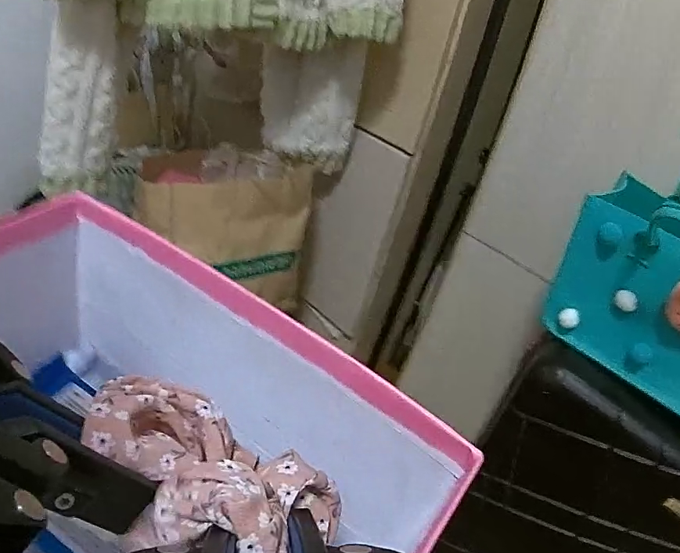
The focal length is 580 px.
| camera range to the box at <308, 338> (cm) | 20.5 |
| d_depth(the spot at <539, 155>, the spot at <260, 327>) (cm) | 62.2 |
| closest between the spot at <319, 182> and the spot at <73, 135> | spot at <73, 135> |
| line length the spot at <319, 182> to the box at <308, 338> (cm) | 106.7 |
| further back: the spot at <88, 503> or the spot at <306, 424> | spot at <306, 424> |
